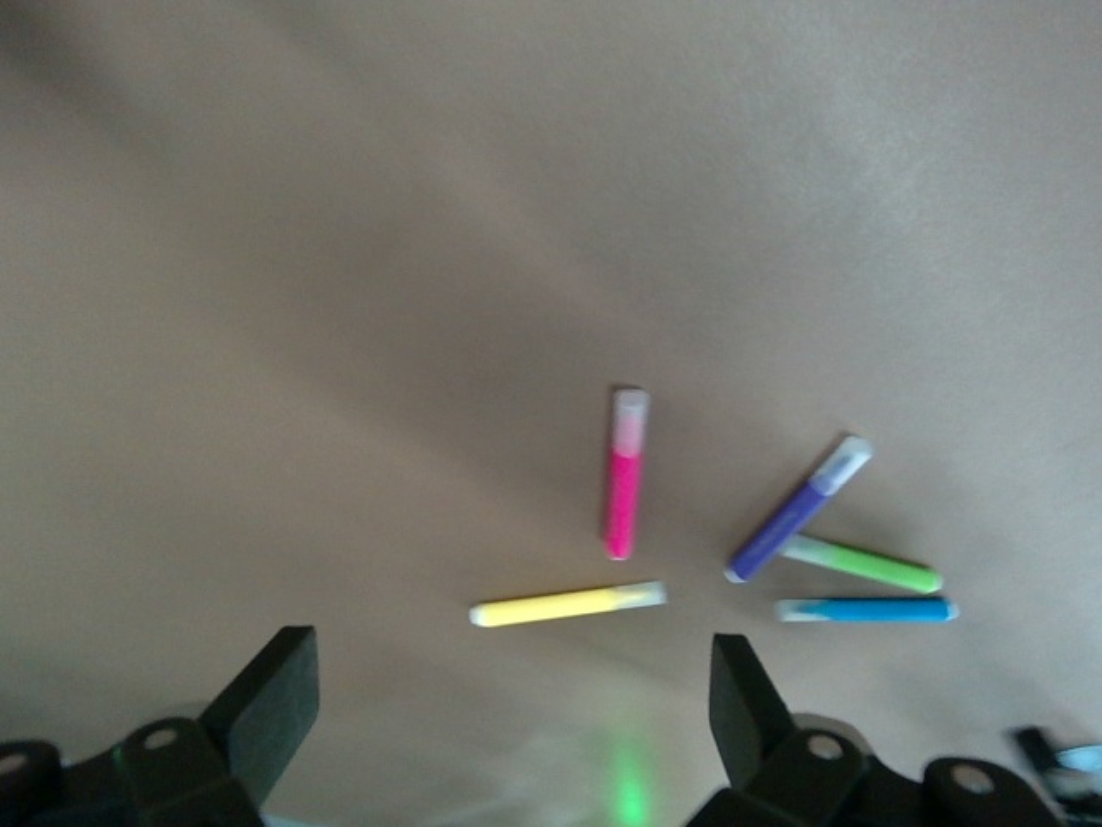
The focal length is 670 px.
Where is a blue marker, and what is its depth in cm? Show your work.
Pixel: (844, 610)
Edges: (777, 610), (958, 610)
Size in pixels = 958 - 777 = 181 px
True size ≈ 13.1 cm
Distance = focal length · true size / size in pixels = 670 · 13.1 / 181 = 48.5 cm
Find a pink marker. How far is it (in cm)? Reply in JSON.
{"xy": [629, 404], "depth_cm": 33.3}
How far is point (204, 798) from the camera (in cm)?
8.5
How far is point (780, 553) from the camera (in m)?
0.431
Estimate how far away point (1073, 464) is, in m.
0.385
